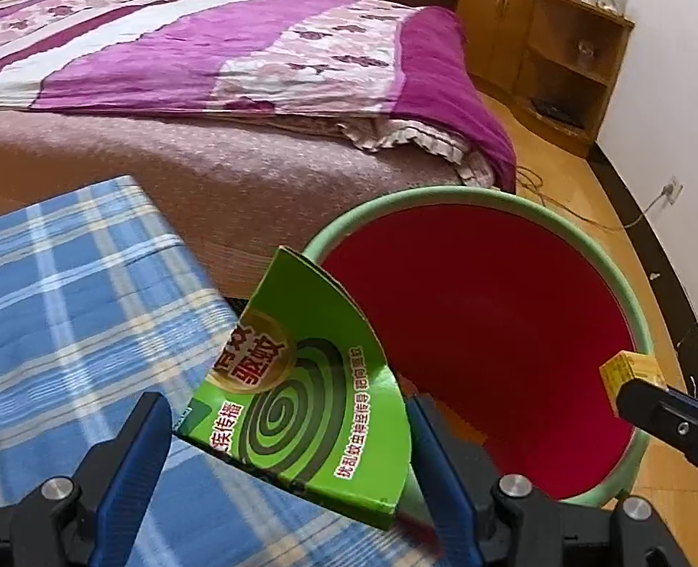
- green mosquito-coil box position in the image: (305,408)
- pixel (294,317) or pixel (573,67) nearer camera: Pixel (294,317)
- the bin at (441,196) camera distance: 0.321 m
- bed in frame: Yes
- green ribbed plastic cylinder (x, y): Not visible
